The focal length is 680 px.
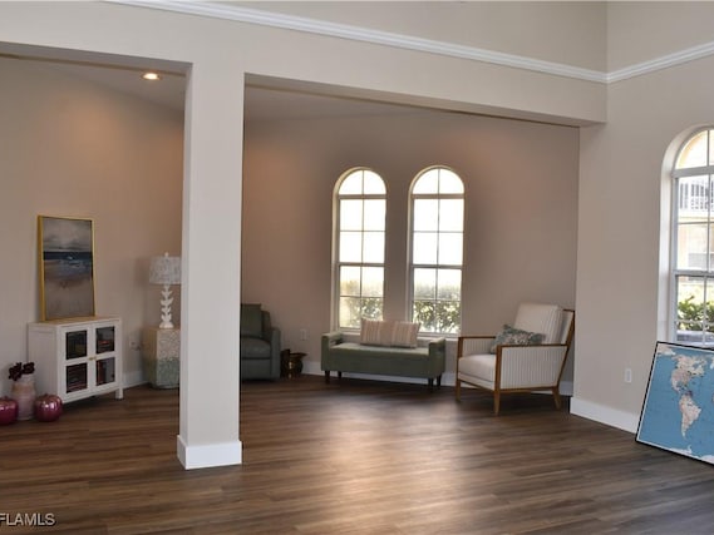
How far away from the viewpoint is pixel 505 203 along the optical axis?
23.2 ft

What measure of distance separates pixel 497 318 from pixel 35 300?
14.6 feet

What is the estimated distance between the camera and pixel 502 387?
6.02 metres

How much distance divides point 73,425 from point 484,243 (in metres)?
4.30

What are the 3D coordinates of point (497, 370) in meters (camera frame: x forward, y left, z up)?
(6.00, -1.25, -0.92)

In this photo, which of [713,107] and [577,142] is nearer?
[713,107]

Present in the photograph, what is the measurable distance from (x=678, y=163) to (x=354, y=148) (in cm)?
358

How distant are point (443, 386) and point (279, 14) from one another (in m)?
4.28

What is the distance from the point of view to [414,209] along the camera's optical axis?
756 centimetres

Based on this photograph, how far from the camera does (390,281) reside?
24.7ft

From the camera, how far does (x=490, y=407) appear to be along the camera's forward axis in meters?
6.20

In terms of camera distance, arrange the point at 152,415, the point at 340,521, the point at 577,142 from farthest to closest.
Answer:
the point at 577,142 → the point at 152,415 → the point at 340,521

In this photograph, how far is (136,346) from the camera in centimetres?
705

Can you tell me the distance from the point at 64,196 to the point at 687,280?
528 cm

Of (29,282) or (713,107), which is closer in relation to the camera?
(713,107)

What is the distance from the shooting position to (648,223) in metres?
5.32

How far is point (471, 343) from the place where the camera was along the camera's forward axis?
261 inches

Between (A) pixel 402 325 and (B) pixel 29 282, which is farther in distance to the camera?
(A) pixel 402 325

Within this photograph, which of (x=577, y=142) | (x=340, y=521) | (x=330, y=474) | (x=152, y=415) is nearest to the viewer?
(x=340, y=521)

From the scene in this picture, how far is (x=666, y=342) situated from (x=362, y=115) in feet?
13.4

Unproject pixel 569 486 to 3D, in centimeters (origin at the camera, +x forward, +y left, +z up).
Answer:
(408, -129, -133)

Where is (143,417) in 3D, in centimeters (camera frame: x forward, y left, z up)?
(563, 176, -124)

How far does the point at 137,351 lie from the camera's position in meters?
7.07
